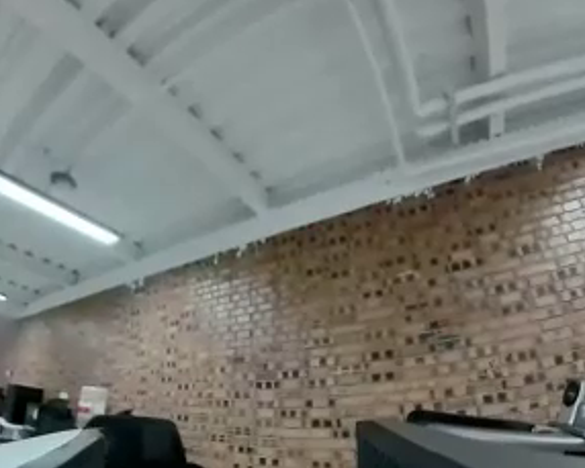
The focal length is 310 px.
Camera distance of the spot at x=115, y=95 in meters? 1.68m
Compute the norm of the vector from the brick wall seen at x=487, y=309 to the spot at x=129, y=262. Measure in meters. 3.36m
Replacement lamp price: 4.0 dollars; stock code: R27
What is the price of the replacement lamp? 4.0 dollars
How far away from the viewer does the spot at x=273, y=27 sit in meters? 1.50m
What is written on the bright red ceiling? The ceiling is white, with no visible writing.
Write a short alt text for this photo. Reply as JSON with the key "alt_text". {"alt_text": "Tilted view up at an indoor wall and ceiling, with a lit lamp on the left and dark objects along the bottom edge"}
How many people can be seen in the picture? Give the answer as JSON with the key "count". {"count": 0}
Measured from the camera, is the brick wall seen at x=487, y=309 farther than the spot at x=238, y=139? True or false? false
